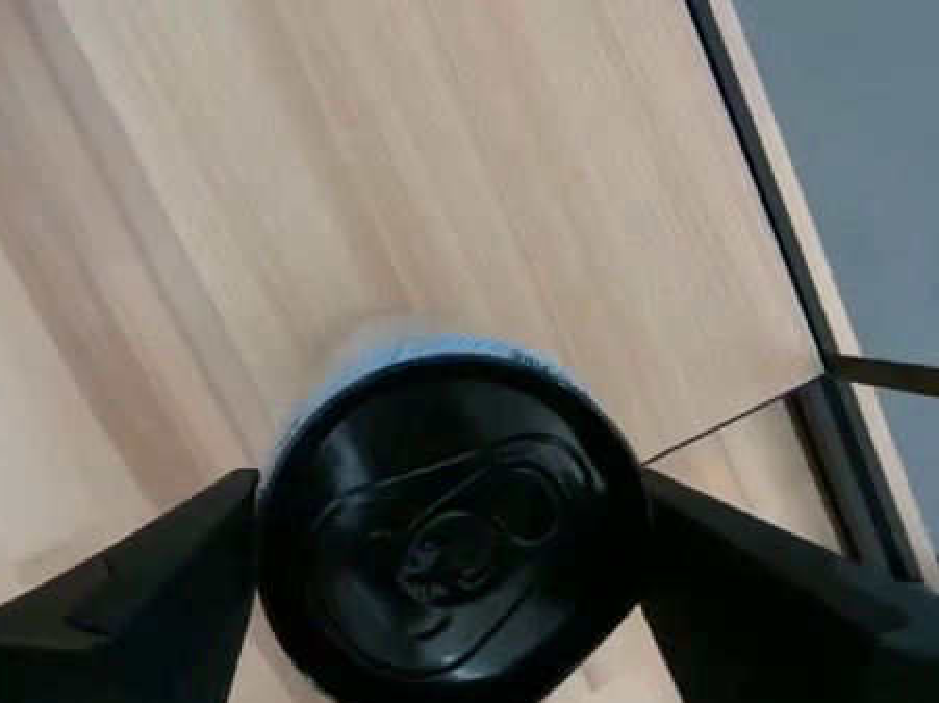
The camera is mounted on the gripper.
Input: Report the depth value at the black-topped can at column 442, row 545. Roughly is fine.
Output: Approximately 9 centimeters.
